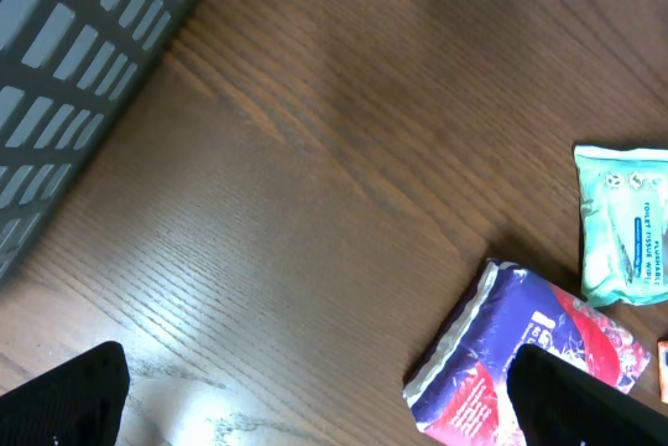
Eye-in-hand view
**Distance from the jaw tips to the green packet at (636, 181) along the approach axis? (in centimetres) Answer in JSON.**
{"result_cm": 21.5}

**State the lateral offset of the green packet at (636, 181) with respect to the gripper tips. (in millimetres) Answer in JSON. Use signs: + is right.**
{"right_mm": 244}

